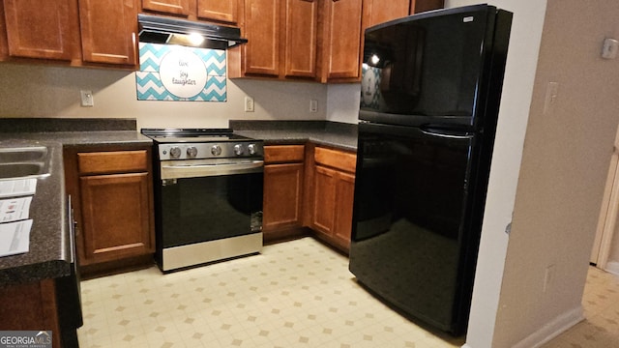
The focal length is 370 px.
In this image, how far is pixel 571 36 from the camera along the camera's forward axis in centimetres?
153

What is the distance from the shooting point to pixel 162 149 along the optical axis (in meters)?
2.30

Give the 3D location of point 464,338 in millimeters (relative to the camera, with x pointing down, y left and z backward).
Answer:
(851, -801, -1909)

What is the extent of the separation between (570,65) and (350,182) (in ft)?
4.64

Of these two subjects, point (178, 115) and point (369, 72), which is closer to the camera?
point (369, 72)

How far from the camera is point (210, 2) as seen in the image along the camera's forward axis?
2.59 meters

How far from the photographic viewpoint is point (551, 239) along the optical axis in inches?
70.6

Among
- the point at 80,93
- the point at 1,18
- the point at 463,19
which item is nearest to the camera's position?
the point at 463,19

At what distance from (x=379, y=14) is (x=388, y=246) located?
1574mm

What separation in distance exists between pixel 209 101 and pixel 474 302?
7.79ft

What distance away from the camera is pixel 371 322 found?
2.02m

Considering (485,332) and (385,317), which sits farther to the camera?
(385,317)

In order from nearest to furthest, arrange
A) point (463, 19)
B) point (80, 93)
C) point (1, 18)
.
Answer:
point (463, 19)
point (1, 18)
point (80, 93)

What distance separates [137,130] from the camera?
109 inches

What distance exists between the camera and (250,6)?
2.77 meters

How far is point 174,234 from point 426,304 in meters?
1.61

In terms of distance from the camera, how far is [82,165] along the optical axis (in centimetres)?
216

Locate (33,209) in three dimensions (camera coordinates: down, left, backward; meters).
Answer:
(0.08, 0.65, -0.87)

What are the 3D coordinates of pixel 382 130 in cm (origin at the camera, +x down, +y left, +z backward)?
(-24, -40, -204)

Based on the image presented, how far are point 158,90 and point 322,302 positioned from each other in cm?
195

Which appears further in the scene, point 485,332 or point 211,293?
point 211,293

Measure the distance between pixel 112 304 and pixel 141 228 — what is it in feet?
1.65

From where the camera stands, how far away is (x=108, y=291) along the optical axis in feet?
7.29
